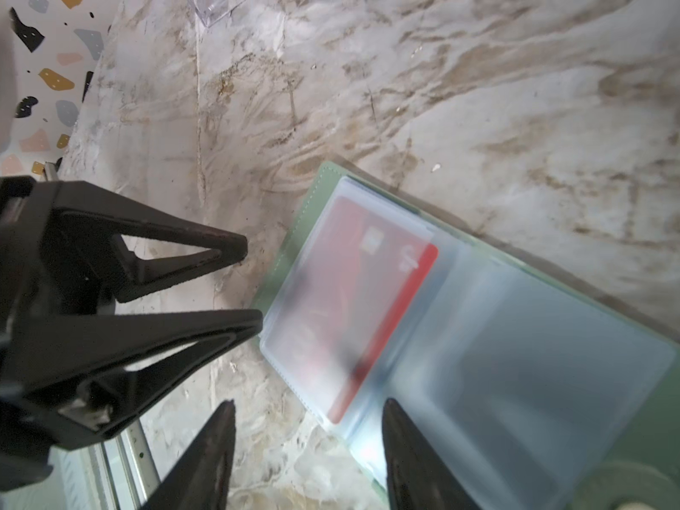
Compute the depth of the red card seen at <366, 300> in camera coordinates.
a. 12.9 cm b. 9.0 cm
a
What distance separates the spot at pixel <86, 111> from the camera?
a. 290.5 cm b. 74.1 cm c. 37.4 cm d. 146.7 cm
c
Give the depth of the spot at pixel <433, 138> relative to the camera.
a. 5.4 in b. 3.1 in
a
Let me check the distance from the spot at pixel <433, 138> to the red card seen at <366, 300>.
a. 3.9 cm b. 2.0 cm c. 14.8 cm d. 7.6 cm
d
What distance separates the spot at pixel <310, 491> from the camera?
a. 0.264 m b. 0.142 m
b
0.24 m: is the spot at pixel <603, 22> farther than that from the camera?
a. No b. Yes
a
